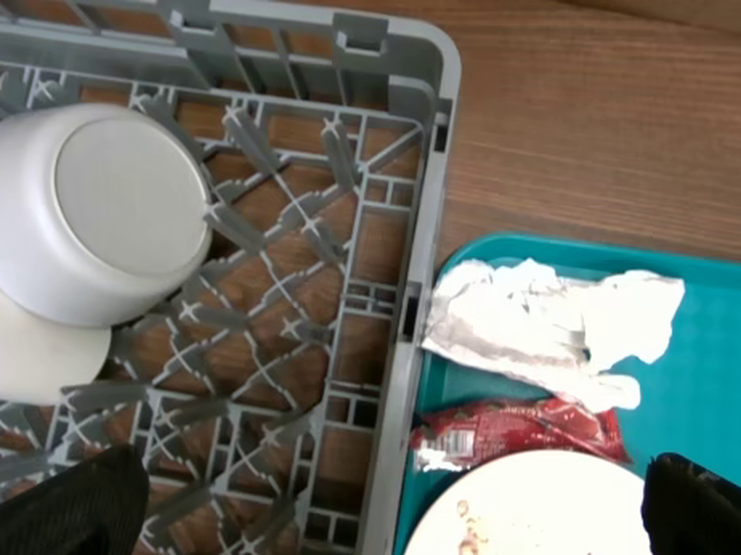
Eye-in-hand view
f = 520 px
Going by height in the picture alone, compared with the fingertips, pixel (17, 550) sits lower.
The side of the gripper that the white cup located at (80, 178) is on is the left.
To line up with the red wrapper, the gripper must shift right.
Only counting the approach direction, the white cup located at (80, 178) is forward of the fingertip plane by 164 millimetres.
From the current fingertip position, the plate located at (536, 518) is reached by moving 85 millimetres right, 192 millimetres down and 152 millimetres forward.
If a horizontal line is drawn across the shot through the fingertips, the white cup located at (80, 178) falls above it.
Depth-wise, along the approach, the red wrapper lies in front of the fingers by 176 millimetres.
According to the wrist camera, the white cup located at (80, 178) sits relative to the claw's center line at 13 millimetres up.
